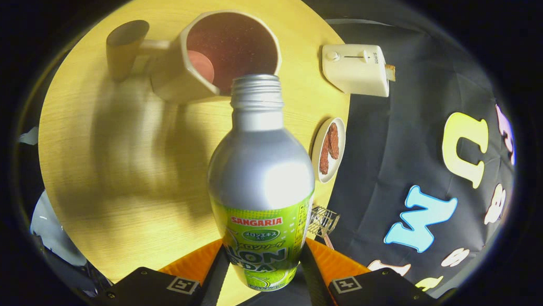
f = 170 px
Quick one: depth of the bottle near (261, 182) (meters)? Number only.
0.076
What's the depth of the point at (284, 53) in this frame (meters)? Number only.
0.315
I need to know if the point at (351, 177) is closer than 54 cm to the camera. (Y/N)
N.
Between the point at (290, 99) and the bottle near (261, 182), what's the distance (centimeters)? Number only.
31.4
